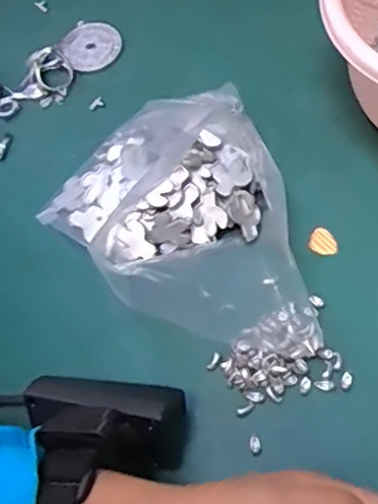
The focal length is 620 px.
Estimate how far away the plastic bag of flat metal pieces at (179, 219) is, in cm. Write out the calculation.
Endpoints: (106, 139), (319, 347)
Physical span ≈ 16.6 cm
Apparent span = √((319 − 106)² + (347 − 139)²) = 298 px
Distance from the camera = focal length × physical span / apparent span = 620 × 16.6 / 298 = 34.5 cm
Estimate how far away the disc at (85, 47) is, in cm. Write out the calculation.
Endpoints: (56, 46), (123, 46)
Physical span ≈ 4.7 cm
Apparent span = 123 − 56 = 67 px
Distance from the camera = focal length × physical span / apparent span = 620 × 4.7 / 67 = 43.5 cm
